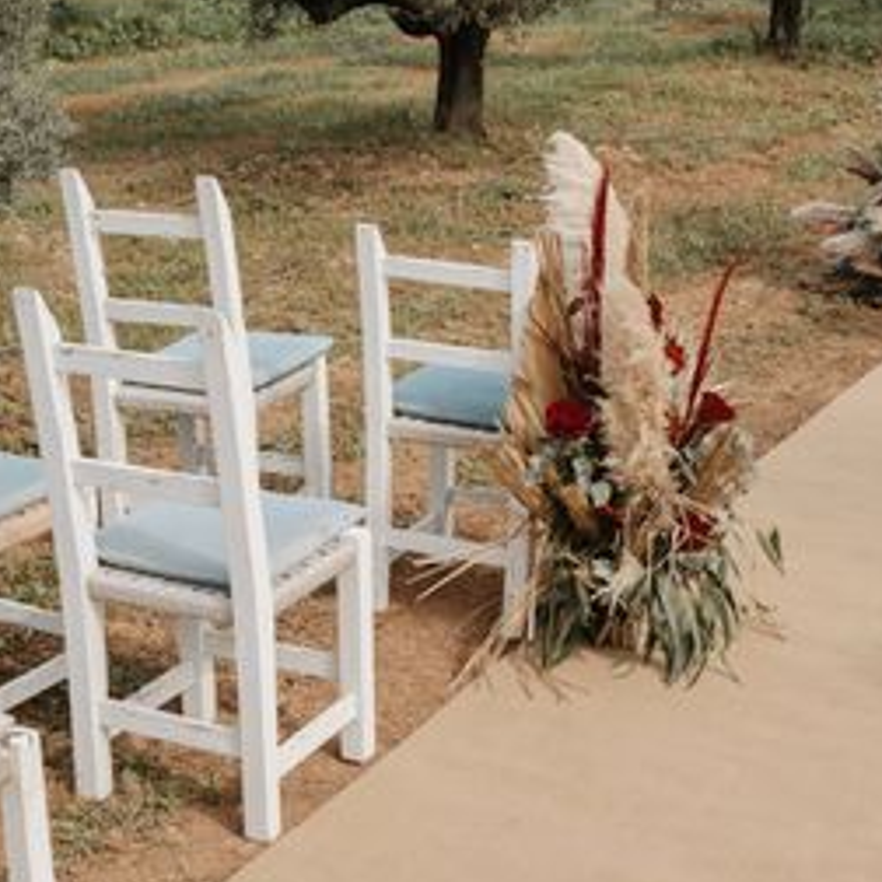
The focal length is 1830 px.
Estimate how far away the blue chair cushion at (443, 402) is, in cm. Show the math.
Endpoints: (392, 386), (507, 404)
True size: about 36.9 cm
Size in the image = sqrt((507 - 392)^2 + (404 - 386)^2) = 116 px
Depth = focal length * true size / size in the image = 1830 * 36.9 / 116 = 582.1 cm
